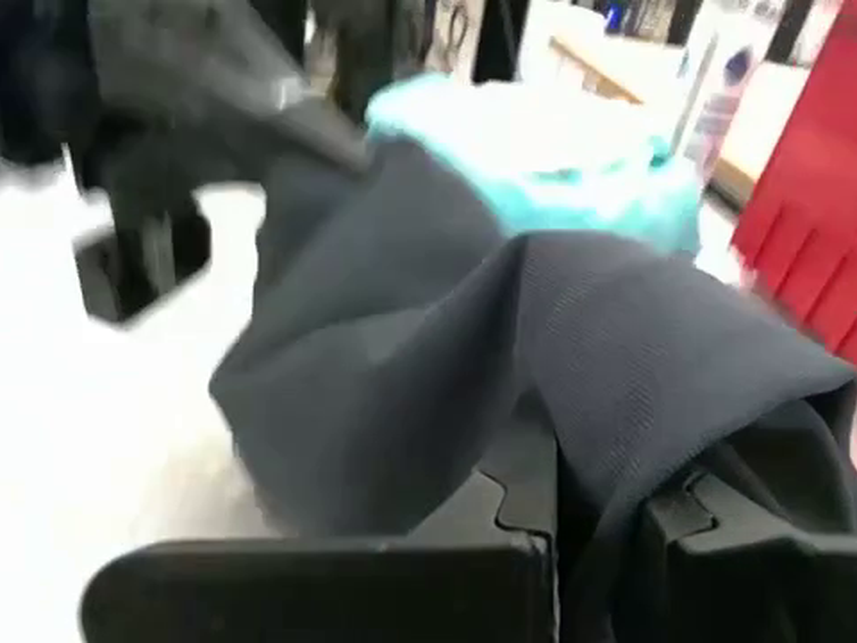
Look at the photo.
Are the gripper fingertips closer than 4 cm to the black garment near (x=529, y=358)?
Yes.

